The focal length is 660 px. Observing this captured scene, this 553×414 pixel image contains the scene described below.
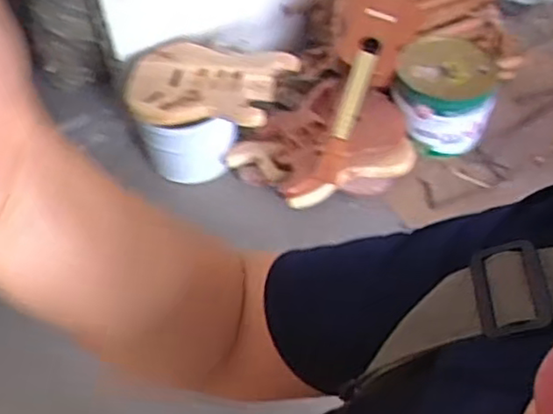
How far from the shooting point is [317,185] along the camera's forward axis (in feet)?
5.52

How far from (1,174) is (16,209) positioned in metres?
0.01

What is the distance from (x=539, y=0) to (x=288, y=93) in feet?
2.67

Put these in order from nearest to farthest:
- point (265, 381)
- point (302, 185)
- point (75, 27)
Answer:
point (265, 381) < point (302, 185) < point (75, 27)

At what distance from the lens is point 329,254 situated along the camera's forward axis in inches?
14.00

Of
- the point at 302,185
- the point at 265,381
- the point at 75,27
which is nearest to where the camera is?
the point at 265,381

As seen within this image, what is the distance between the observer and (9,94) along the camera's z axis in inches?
7.24

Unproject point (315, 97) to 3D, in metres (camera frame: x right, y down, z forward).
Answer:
(0.111, -0.314, 1.898)

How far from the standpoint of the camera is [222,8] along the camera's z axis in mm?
2008

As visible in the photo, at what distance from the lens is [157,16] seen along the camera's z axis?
189.3 cm

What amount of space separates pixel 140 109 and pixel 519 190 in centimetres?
99.8

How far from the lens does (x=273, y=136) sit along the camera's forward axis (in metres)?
1.78

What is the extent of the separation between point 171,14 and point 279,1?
0.37m

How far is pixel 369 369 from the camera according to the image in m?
0.29

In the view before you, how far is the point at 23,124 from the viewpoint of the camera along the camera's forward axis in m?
0.19

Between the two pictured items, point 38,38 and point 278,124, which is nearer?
point 278,124

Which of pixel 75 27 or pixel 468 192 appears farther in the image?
pixel 75 27

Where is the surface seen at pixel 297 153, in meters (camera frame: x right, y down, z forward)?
(0.055, -0.140, 1.736)

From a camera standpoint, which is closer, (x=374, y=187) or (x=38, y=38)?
(x=374, y=187)

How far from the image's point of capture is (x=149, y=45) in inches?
76.98

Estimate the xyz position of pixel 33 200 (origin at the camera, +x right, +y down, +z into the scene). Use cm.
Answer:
(-7.1, -0.2, 19.3)

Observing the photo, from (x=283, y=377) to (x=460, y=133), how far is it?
4.916 ft

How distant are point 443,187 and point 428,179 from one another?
0.08 m
